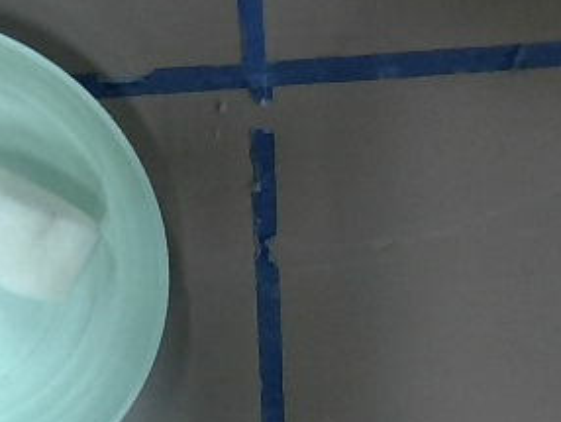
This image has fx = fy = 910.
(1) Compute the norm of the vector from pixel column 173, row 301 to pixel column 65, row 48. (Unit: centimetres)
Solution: 11.2 centimetres
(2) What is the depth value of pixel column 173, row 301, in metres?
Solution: 0.377 metres
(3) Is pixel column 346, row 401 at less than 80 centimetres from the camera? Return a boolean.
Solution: True
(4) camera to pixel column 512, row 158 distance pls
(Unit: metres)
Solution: 0.384 metres
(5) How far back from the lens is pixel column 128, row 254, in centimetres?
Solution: 36.2 centimetres
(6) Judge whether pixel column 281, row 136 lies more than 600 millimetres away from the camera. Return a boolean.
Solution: False
